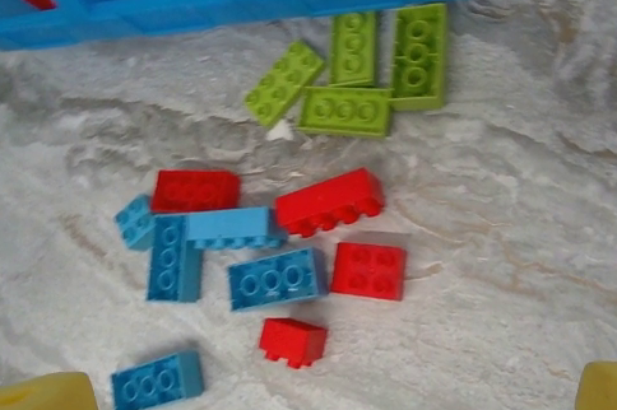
hand lined up w/ the red square lego @ <367, 269> to within 3.9 cm? -> No.
In the direction the fingers point, how far is the red square lego @ <367, 269> ahead of the jaws (cm)? Leave out the unit. -> 18.6
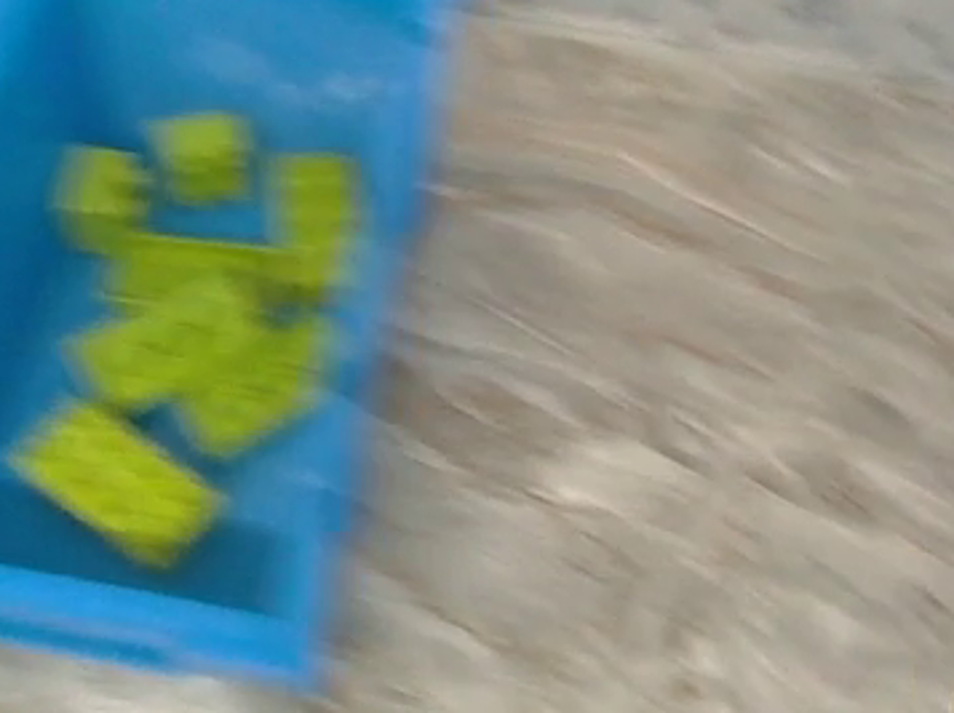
In the direction the fingers point, how far is the yellow-green legos @ <193, 343> ahead of the jaws (cm)? Leave out the unit. -> 27.6
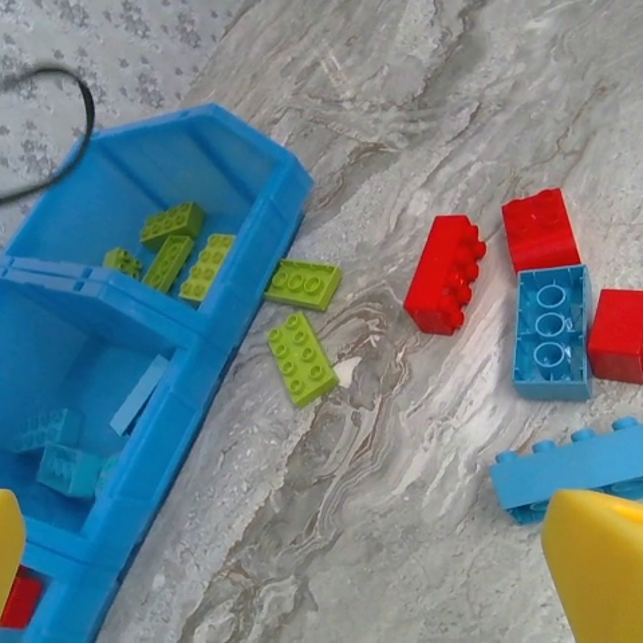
In the direction the fingers point, how far is the square blue brick @ <551, 332> ahead of the jaws (cm)? Leave out the unit. -> 16.5
